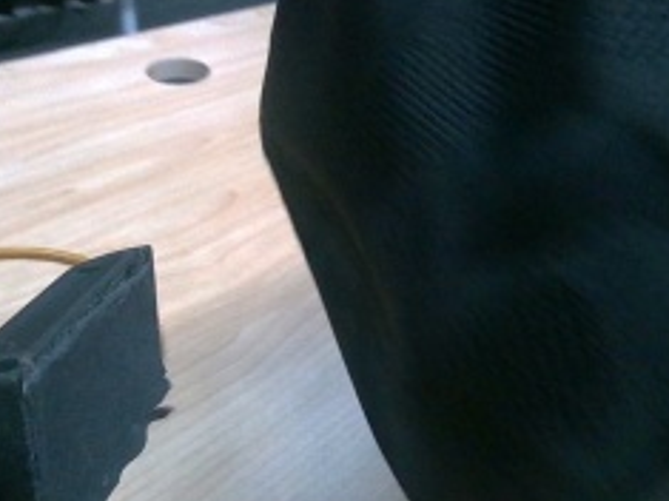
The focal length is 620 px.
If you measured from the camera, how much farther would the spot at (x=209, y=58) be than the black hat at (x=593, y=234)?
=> 43.6 centimeters
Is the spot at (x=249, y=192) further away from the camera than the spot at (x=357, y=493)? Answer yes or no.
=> yes
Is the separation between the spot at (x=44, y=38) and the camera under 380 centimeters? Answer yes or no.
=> yes
